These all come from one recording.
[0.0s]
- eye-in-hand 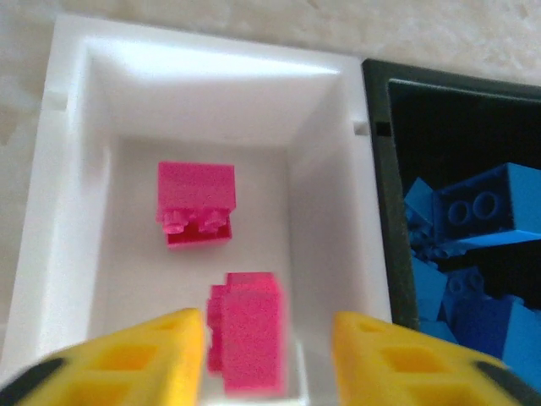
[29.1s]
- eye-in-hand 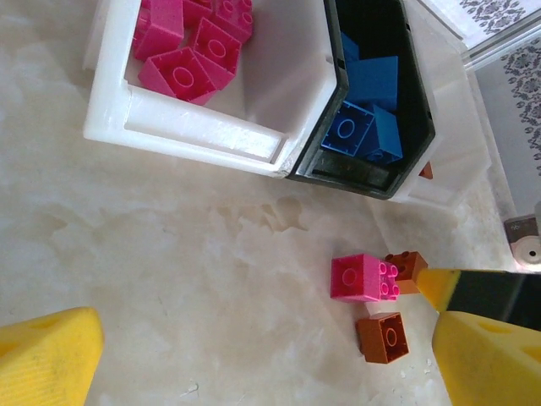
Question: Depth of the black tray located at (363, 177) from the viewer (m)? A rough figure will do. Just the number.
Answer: 0.26

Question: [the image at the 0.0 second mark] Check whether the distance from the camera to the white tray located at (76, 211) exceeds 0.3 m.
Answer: no

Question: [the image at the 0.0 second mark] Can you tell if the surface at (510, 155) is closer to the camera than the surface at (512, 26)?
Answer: yes

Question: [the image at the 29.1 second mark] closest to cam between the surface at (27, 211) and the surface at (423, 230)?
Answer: surface at (27, 211)

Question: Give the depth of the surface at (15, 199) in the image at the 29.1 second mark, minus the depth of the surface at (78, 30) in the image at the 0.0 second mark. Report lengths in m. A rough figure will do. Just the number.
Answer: 0.03

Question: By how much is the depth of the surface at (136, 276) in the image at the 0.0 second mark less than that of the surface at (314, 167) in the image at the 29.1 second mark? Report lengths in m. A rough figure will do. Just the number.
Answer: 0.06

